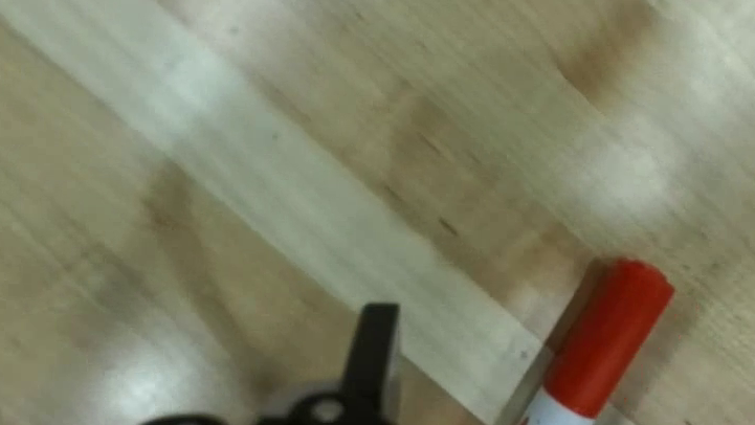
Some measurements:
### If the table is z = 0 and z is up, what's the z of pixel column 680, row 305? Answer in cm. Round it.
Around 0 centimeters.

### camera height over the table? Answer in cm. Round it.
Around 19 centimeters.

